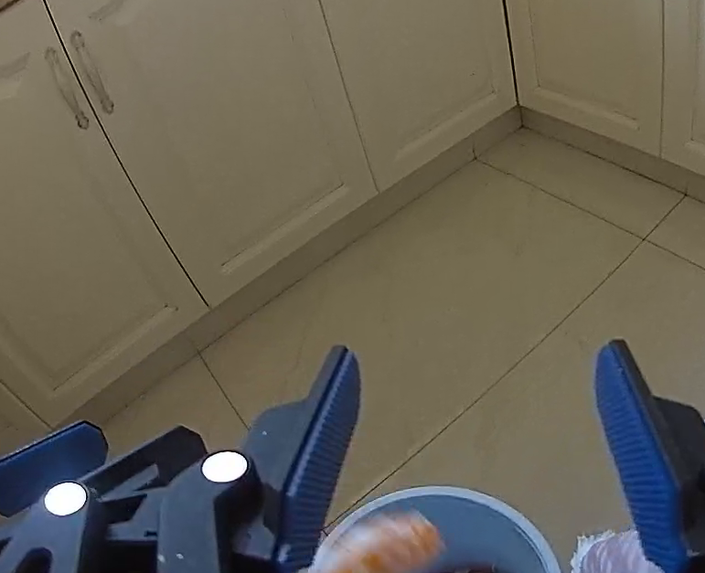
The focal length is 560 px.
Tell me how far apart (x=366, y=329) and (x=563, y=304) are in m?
0.361

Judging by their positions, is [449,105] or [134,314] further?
[449,105]

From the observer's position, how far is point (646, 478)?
0.080m

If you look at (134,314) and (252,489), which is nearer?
(252,489)

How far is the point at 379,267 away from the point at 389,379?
10.83 inches

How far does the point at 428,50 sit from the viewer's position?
1.057 meters

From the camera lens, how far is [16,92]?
2.270ft

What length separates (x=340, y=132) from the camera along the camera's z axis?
1.050 m

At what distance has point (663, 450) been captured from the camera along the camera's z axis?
0.257ft

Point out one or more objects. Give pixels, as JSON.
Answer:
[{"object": "pale blue bin", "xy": [543, 565]}]

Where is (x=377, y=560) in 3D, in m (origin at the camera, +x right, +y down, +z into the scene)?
(0.008, 0.171, 0.324)

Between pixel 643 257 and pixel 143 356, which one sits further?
pixel 143 356

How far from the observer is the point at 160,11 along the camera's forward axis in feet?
2.464

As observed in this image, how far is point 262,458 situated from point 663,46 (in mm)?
1024

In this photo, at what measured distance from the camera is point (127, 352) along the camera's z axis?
1.014 m

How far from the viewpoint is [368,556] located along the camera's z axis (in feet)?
1.061

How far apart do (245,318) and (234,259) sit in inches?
5.82

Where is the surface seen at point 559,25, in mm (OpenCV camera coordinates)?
(409, -535, 1009)
